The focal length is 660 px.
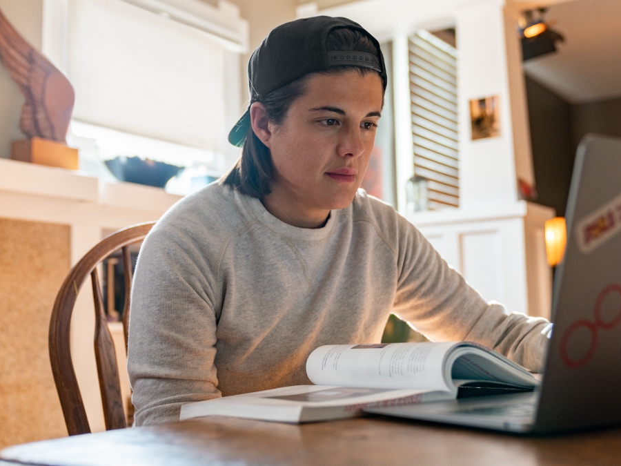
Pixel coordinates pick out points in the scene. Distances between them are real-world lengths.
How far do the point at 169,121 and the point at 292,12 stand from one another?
121 cm

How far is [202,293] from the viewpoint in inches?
38.8

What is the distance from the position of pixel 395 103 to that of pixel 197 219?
2.80m

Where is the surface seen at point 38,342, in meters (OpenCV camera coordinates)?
(-0.85, 0.34, 2.11)

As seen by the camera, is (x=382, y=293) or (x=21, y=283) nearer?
(x=382, y=293)

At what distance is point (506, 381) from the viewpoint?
713 millimetres

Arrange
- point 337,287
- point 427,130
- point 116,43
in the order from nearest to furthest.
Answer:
point 337,287 → point 116,43 → point 427,130

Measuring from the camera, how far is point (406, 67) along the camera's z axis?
3.69 m

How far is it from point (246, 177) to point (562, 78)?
17.2ft

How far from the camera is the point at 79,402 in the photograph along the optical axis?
1.00 meters

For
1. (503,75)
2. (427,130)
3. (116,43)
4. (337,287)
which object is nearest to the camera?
(337,287)

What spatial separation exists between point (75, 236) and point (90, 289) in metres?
0.19

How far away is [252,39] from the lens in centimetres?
331

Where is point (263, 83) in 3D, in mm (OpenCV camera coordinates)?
(-81, -260, 1153)

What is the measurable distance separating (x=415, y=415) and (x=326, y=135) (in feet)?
2.17

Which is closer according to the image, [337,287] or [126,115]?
[337,287]

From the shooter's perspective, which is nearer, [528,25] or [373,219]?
[373,219]

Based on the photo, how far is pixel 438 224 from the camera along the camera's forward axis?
125 inches

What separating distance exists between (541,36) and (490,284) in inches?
59.0

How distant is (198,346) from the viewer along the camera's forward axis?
0.94 m

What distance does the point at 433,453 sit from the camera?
429mm

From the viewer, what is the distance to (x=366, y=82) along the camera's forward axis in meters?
1.12

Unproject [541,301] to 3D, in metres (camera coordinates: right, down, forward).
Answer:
(1.09, 0.32, 3.11)
